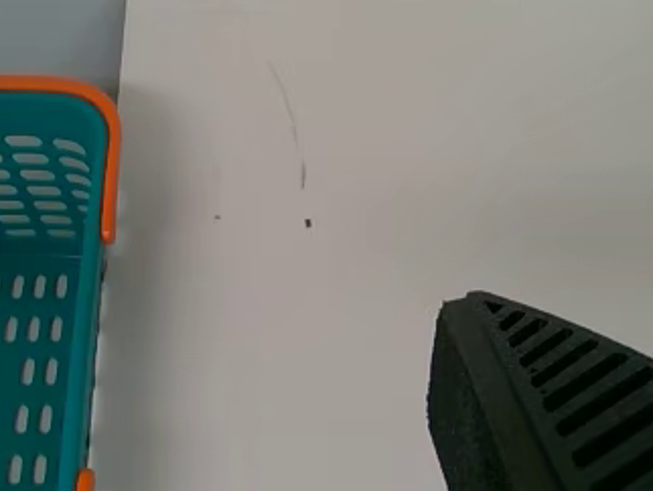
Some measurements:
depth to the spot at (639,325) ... 48.9 cm
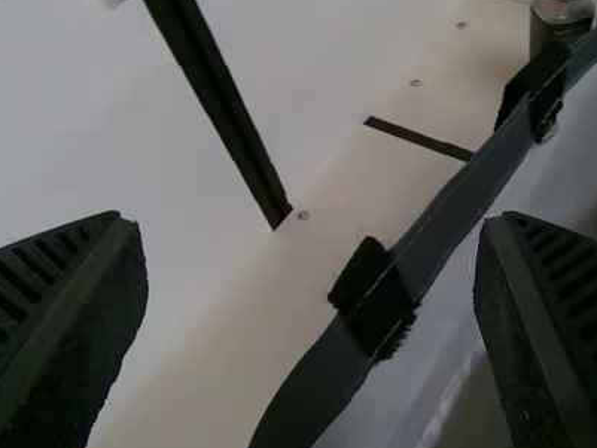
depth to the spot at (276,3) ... 57.3 cm
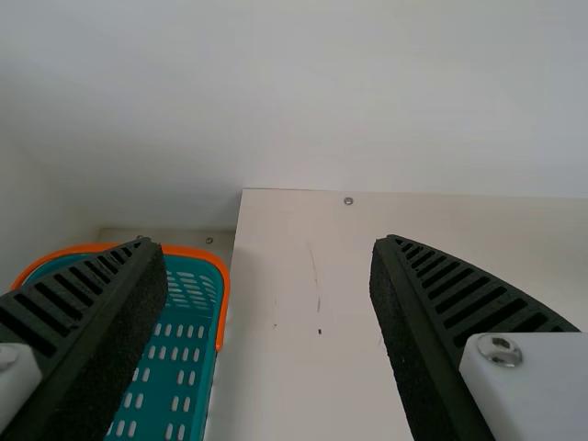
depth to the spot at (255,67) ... 41.6 cm
